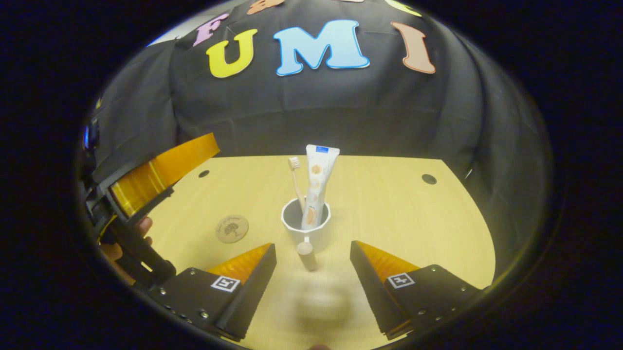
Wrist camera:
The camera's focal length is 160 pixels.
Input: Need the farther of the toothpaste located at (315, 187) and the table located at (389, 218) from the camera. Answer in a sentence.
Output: Between the table located at (389, 218) and the toothpaste located at (315, 187), the one that lies farther from the camera is the table.
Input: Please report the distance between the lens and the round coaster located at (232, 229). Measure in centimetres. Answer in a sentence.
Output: The camera sees the round coaster located at (232, 229) at a depth of 32.2cm.
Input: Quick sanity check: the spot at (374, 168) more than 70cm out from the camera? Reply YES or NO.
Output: NO.
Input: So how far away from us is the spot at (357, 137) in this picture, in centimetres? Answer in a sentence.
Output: The spot at (357, 137) lies at roughly 58.9cm from the camera.
